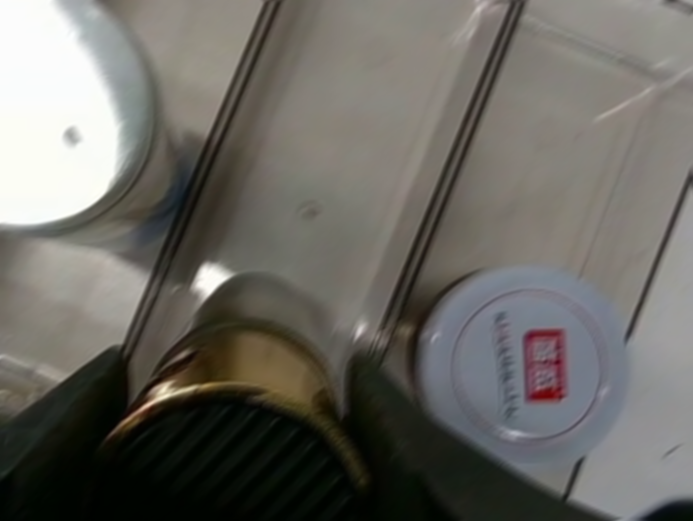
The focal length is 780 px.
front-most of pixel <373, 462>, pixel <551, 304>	Pixel <373, 462>
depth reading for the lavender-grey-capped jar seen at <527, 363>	228 millimeters
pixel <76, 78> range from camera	165 millimeters
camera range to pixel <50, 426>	99 millimeters
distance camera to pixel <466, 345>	226 millimeters
